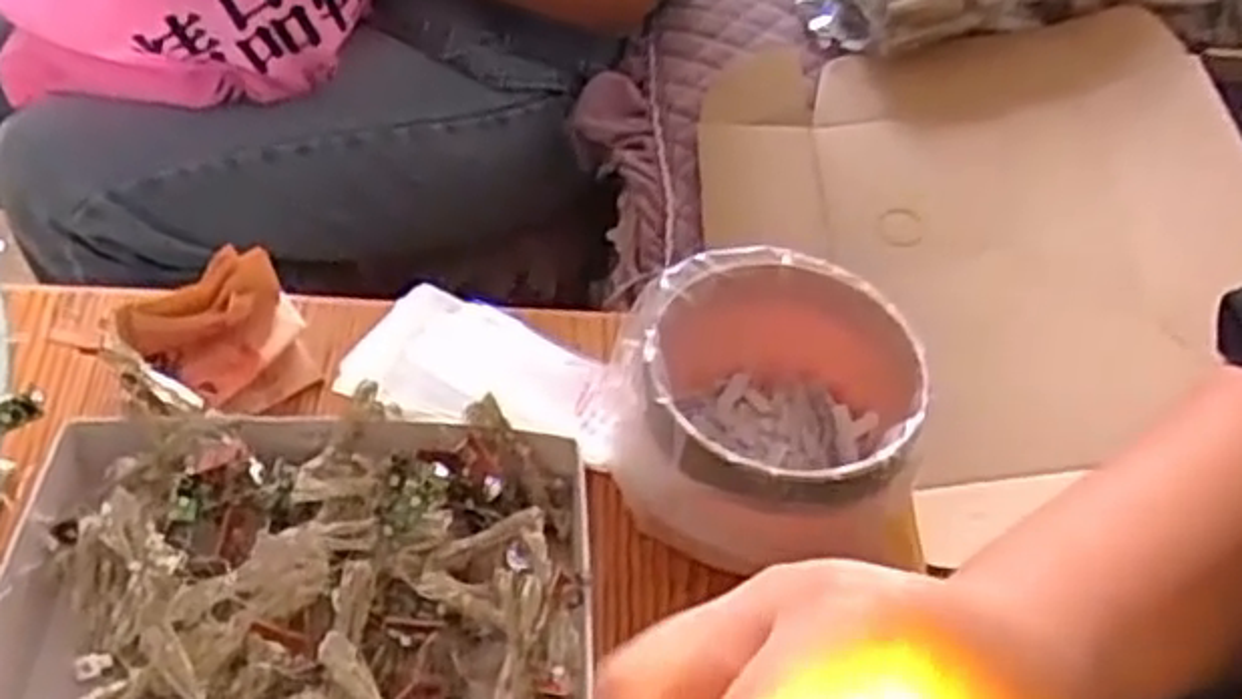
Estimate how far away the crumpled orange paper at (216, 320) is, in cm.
54.4
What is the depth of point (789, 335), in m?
0.46
